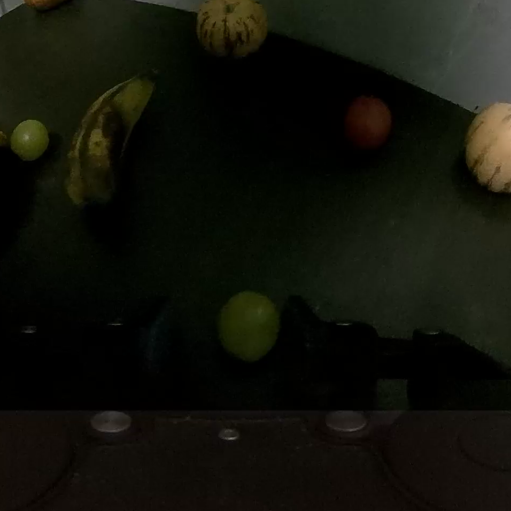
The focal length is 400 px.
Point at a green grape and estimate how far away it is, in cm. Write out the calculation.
Location: (249, 326)
Endpoints: (237, 358), (259, 293)
Span in the image = sqrt((259 - 237)^2 + (358 - 293)^2) = 69 px
True span ≈ 2.8 cm
Depth = focal length * true span / span in the image = 400 * 2.8 / 69 = 16.2 cm
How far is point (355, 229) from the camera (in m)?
0.198
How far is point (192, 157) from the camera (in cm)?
23.5
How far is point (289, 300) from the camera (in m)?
0.170
